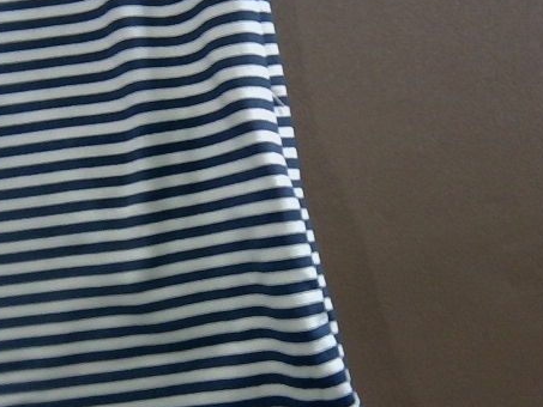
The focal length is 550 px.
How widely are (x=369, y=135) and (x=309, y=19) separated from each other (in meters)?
0.040

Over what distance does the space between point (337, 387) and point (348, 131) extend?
0.072 m

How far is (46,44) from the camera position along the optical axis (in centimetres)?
16.2

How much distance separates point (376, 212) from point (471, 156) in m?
0.033

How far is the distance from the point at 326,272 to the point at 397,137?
45mm

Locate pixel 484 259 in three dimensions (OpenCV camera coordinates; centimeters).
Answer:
(6.2, 1.6, 16.5)

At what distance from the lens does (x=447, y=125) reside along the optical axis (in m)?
0.166

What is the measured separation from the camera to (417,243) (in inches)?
6.49

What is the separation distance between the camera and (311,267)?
150 millimetres

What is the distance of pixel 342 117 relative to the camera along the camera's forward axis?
16.6 centimetres

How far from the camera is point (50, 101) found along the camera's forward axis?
6.33 inches

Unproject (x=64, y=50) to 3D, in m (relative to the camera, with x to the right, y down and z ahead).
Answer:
(-0.062, -0.046, 0.162)

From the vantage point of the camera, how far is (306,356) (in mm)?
149

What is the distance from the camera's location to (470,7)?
0.548 feet

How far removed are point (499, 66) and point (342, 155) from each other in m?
0.054

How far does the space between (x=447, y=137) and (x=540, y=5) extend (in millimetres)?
49

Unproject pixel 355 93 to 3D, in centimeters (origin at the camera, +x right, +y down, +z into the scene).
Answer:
(2.5, -3.3, 16.6)

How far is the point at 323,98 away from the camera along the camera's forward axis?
6.55 inches
